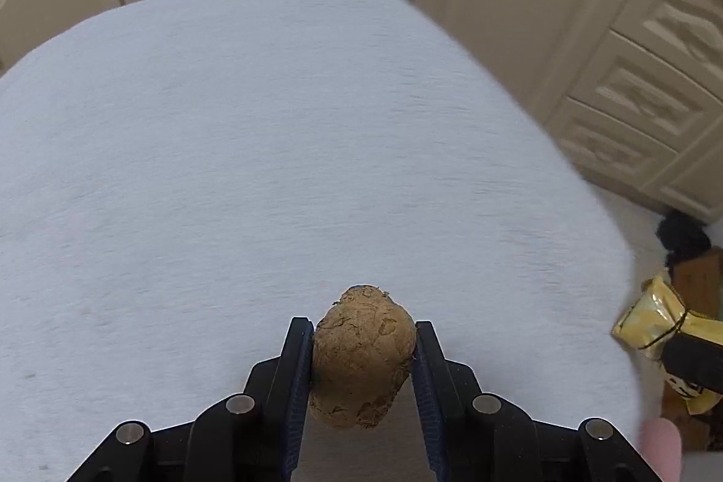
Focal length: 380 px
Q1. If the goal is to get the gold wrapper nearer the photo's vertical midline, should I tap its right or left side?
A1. right

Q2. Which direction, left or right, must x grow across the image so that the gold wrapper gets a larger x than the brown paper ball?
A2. right

